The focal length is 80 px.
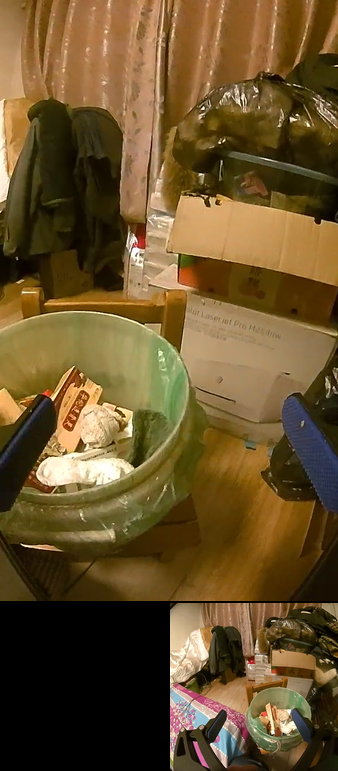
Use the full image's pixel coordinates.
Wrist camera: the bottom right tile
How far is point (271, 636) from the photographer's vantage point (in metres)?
0.532

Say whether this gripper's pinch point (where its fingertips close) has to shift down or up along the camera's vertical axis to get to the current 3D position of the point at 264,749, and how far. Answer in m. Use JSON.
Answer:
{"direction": "down", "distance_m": 0.163}

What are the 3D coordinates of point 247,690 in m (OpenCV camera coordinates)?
(-0.034, 0.017, 0.402)

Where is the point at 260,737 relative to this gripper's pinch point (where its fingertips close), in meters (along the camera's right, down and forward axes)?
(0.008, 0.117, 0.078)

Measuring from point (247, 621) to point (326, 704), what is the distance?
1.476 m

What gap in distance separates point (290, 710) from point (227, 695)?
1.032 metres

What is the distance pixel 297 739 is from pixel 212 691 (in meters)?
1.443

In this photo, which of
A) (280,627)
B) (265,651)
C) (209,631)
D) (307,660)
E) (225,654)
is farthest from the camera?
(209,631)

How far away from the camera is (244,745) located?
9.70 inches

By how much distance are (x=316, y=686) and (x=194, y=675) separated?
1720mm

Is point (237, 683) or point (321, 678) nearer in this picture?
point (321, 678)

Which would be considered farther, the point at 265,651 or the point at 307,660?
the point at 265,651

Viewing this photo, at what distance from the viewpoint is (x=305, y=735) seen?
2.31 inches

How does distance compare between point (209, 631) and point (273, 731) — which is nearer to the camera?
point (273, 731)

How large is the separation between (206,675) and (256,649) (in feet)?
3.559

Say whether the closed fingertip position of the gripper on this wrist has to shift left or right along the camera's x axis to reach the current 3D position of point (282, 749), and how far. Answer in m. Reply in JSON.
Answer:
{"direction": "right", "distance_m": 0.074}

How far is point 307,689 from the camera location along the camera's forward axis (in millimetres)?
676

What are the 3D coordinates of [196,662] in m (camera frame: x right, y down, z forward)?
(-0.964, -0.401, 1.016)

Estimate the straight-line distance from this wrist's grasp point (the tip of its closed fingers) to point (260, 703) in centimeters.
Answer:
24.3

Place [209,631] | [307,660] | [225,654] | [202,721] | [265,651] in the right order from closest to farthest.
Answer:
1. [202,721]
2. [307,660]
3. [265,651]
4. [225,654]
5. [209,631]

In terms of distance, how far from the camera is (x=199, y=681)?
4.087 ft

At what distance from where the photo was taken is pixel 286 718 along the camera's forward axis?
1.019 feet

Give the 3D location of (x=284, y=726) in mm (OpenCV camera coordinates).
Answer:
(120, 162, 277)

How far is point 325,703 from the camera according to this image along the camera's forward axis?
52.4 centimetres

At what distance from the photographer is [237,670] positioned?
1.605 metres

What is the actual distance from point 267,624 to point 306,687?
878 millimetres

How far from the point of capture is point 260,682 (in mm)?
1149
